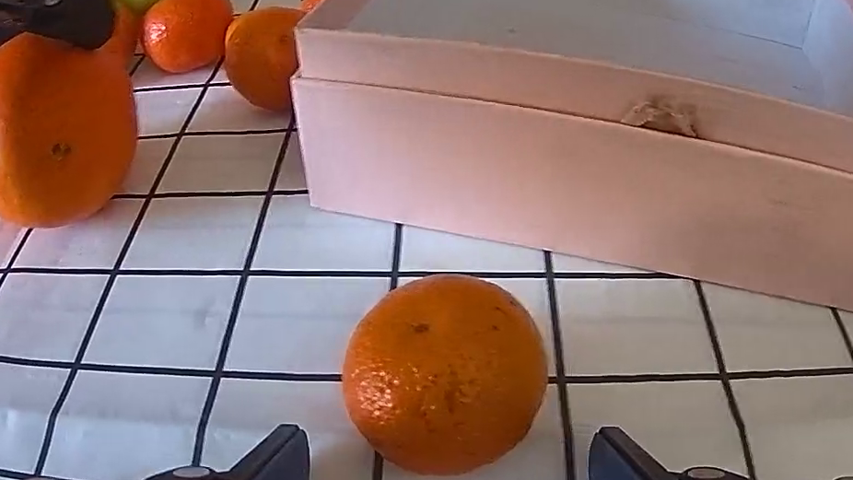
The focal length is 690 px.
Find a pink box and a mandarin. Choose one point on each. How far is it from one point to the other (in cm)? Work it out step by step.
Pink box: at (624, 173), depth ≈ 18.8 cm
Mandarin: at (444, 373), depth ≈ 13.9 cm
Difference in the image plane ≈ 7.0 cm
Depth difference = 18.8 − 13.9 = 4.9 cm
Total distance = √(difference in the image plane² + depth difference²) = √(7.0² + 4.9²) = 8.5 cm
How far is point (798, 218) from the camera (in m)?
0.180
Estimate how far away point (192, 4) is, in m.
0.282
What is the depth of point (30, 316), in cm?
19.9
